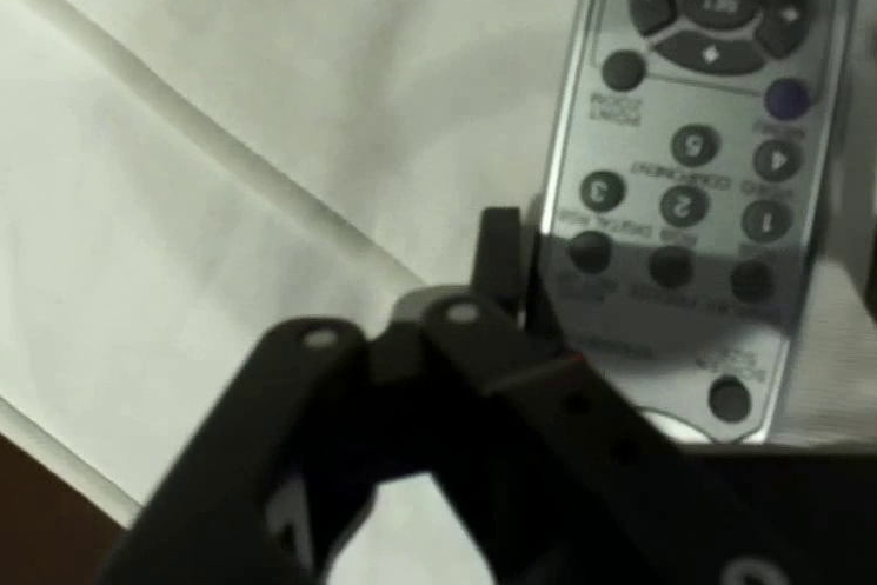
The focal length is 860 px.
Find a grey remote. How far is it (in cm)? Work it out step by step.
Position in the image: (715, 32)
Opposite edges: (571, 52), (838, 97)
Apparent span = √((838 − 571)² + (97 − 52)²) = 271 px
True span ≈ 4.5 cm
Depth = focal length × true span ÷ apparent span = 860 × 4.5 ÷ 271 = 14.3 cm
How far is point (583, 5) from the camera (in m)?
0.151
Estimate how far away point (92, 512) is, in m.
0.227
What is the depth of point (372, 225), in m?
0.179
